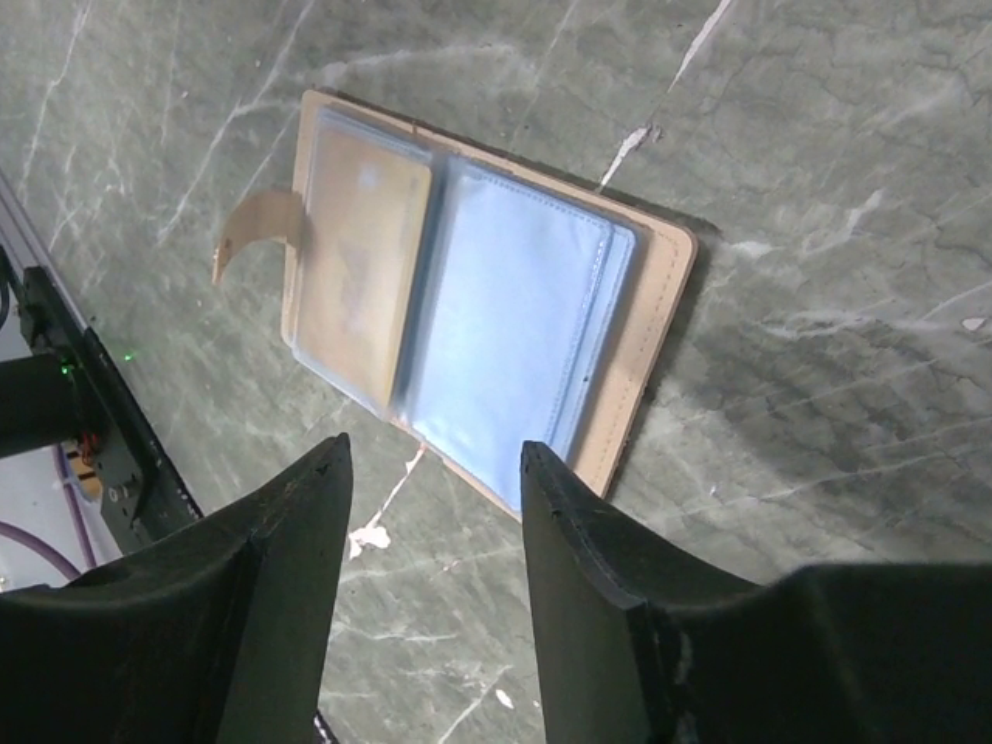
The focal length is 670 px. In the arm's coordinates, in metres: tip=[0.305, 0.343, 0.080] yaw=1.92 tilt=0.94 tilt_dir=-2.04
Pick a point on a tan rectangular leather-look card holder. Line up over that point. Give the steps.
Tan rectangular leather-look card holder: at (270, 217)
Going straight down, the gripper lands at: (570, 403)
Error right in the picture ≈ -0.131 m
Error up in the picture ≈ 0.049 m
Picture right, in the arm's axes = (cos(yaw), sin(yaw)) = (cos(1.92), sin(1.92)) = (-0.342, 0.940)
Picture up, in the arm's axes = (-sin(yaw), cos(yaw)) = (-0.940, -0.342)
Move = error right * picture right + error up * picture up = -0.131 * (-0.342, 0.940) + 0.049 * (-0.940, -0.342) = (-0.001, -0.140) m
Target = tip + move = (0.305, 0.343) + (-0.001, -0.140) = (0.304, 0.203) m
Distance to move = sqrt((-0.001)^2 + (-0.140)^2) = 0.140 m
Already lined up (within 0.02 m)? 0.140 >= 0.02, so no
